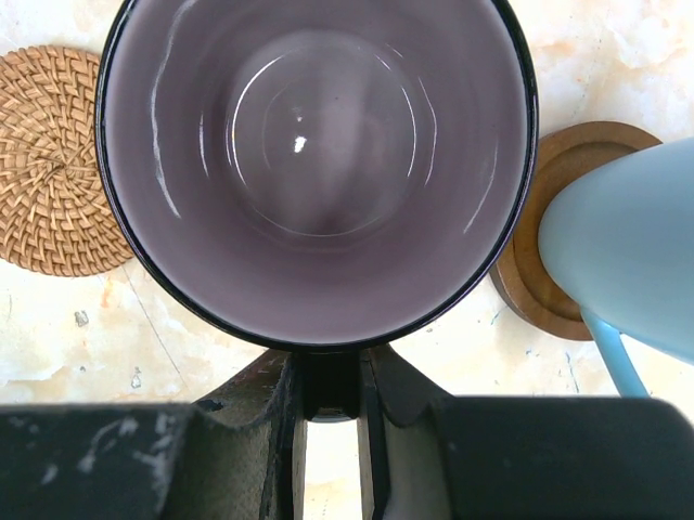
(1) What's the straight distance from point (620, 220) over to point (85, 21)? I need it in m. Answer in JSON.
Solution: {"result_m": 0.227}
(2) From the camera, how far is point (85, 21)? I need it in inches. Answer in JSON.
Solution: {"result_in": 7.1}
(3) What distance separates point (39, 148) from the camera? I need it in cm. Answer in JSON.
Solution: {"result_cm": 18.0}
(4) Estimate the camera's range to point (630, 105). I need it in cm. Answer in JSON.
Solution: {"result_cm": 21.4}
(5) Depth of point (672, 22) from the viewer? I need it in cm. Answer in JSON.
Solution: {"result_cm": 21.0}
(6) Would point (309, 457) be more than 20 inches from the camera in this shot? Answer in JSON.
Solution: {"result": false}
